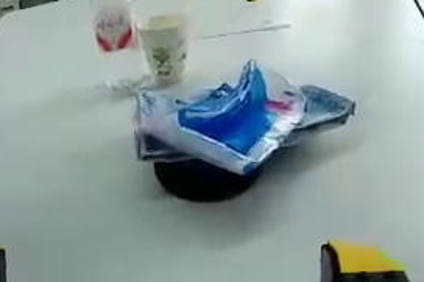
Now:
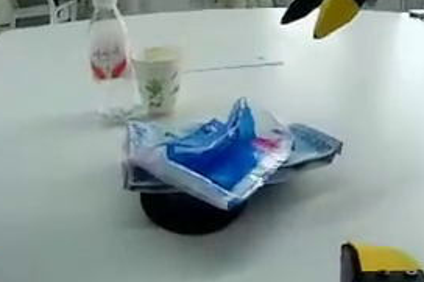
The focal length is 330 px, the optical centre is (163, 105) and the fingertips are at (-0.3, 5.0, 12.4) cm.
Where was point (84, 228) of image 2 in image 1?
[100, 202]
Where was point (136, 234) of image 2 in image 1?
[152, 205]
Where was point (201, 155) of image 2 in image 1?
[214, 119]
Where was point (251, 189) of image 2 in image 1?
[266, 152]
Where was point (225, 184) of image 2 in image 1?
[239, 148]
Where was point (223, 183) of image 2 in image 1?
[238, 147]
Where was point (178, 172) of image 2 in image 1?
[191, 138]
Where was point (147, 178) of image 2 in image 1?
[160, 147]
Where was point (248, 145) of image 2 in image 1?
[261, 108]
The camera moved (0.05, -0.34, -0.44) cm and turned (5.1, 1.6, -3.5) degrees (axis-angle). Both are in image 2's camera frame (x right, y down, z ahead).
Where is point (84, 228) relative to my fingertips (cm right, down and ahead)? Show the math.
Same point in image 1: (100, 202)
Lens distortion: too large to triangulate
Depth: about 27.4 cm
Right of the camera: about -7.0 cm
Down from the camera: about 10.9 cm
From the fingertips = (right, down, depth) - fingertips = (-7.0, 10.9, 27.4) - (-0.3, 5.0, 12.4) = (-6.7, 5.9, 15.0) cm
If I closed now, would that point be between the fingertips? no
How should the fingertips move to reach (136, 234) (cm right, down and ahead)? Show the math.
Same point in image 1: (152, 205)
Lens distortion: small
Without the rotation = (152, 205) rotated by (-5.1, -1.6, 3.5) degrees = (135, 237)
Parallax in y = 237 - 234 = 3 px, too small to triangulate
Depth: about 26.6 cm
Right of the camera: about -2.3 cm
Down from the camera: about 11.0 cm
From the fingertips = (right, down, depth) - fingertips = (-2.3, 11.0, 26.6) - (-0.3, 5.0, 12.4) = (-2.0, 6.0, 14.2) cm
If I closed now, would that point be between the fingertips? no
